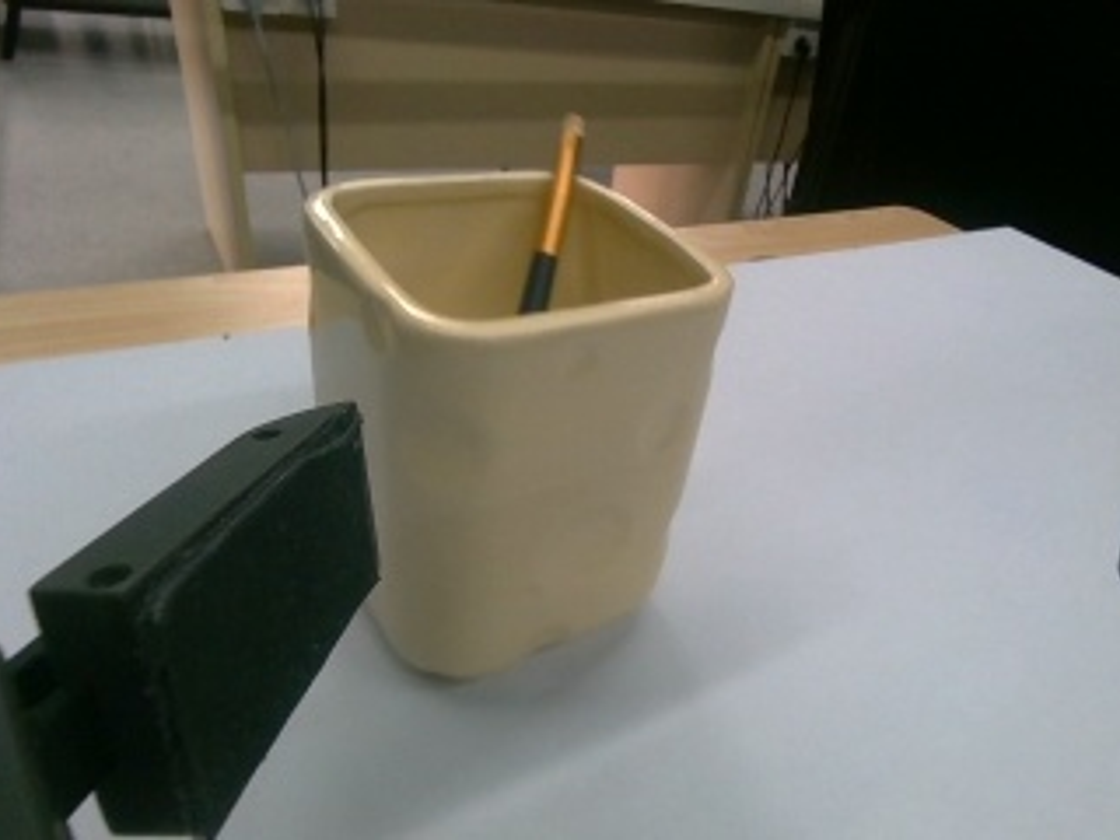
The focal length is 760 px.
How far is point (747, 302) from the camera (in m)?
0.440
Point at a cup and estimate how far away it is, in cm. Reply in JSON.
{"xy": [512, 435], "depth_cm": 15.8}
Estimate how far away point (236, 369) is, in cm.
30.6
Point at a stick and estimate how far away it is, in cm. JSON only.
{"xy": [554, 215], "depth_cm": 21.6}
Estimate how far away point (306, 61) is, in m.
1.313
